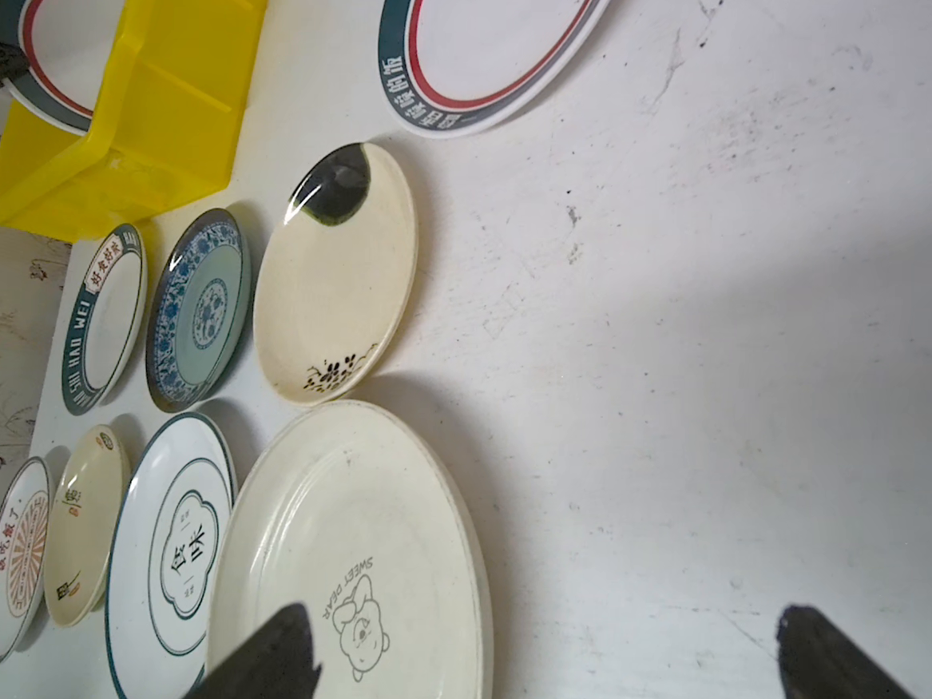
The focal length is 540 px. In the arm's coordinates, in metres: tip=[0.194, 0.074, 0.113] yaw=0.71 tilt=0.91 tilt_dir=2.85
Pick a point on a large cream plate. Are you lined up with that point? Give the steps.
Large cream plate: pixel (362, 557)
Where the gripper would land if it went straight down: (719, 559)
Error right in the image ≈ -0.184 m
Error up in the image ≈ -0.012 m
Image right, in the arm's axes = (cos(yaw), sin(yaw)) = (cos(0.71), sin(0.71)) = (0.758, 0.652)
Image up, in the arm's axes = (-sin(yaw), cos(yaw)) = (-0.652, 0.758)
Move = error right × image right + error up × image up = -0.184 × (0.758, 0.652) + (-0.012) × (-0.652, 0.758) = (-0.132, -0.129) m
New position = tip + move = (0.194, 0.074) + (-0.132, -0.129) = (0.062, -0.055) m
Length of the move = √((-0.132)² + (-0.129)²) = 0.185 m
Lined up (within 0.02 m)? 0.185 ≥ 0.02, so no
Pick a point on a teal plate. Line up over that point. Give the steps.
Teal plate: pixel (200, 307)
Where the gripper would land if it went straight down: (719, 559)
Error right in the image ≈ -0.409 m
Error up in the image ≈ 0.151 m
Image right, in the arm's axes = (cos(yaw), sin(yaw)) = (cos(0.71), sin(0.71)) = (0.758, 0.652)
Image up, in the arm's axes = (-sin(yaw), cos(yaw)) = (-0.652, 0.758)
Move = error right × image right + error up × image up = -0.409 × (0.758, 0.652) + 0.151 × (-0.652, 0.758) = (-0.408, -0.152) m
New position = tip + move = (0.194, 0.074) + (-0.408, -0.152) = (-0.214, -0.078) m
Length of the move = √((-0.408)² + (-0.152)²) = 0.435 m
Lined up before the move (within 0.02 m)? 0.435 ≥ 0.02, so no
